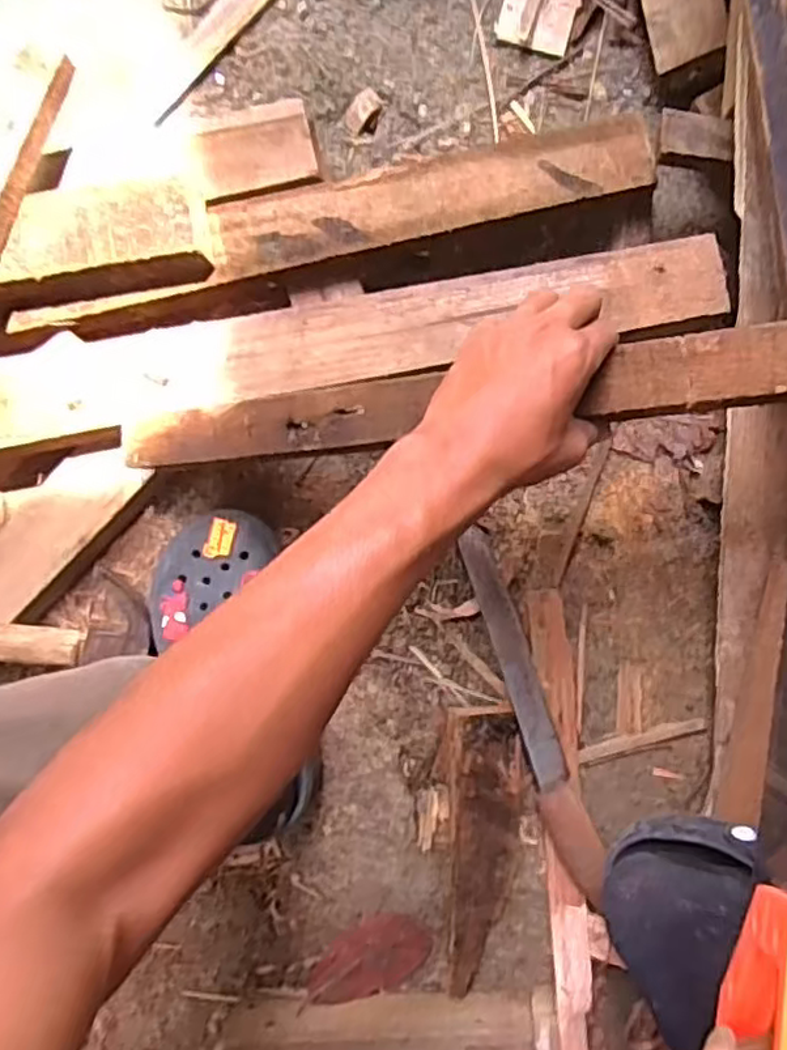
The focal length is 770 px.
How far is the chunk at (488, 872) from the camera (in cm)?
63.9
